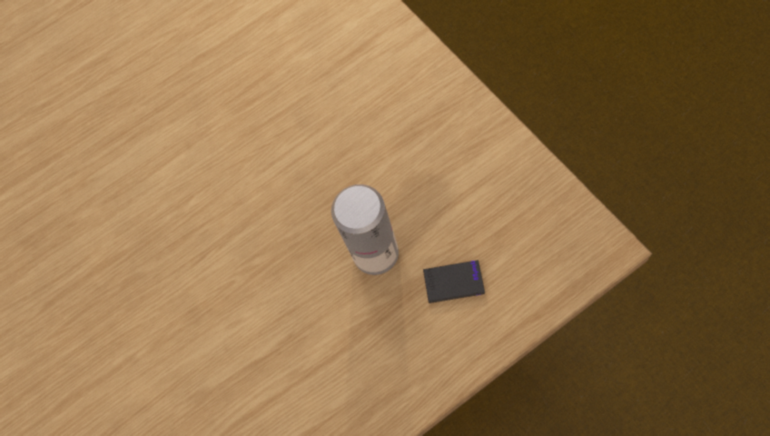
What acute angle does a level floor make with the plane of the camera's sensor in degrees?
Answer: 24 deg
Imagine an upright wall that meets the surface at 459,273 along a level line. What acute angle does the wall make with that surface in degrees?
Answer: 90 deg
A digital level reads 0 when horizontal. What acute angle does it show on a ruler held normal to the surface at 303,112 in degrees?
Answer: 90 deg
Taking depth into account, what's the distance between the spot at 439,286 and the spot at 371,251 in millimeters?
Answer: 97 mm
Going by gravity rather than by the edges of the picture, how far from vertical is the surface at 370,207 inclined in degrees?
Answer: 90 deg
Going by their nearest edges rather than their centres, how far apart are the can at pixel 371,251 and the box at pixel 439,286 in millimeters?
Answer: 32 mm
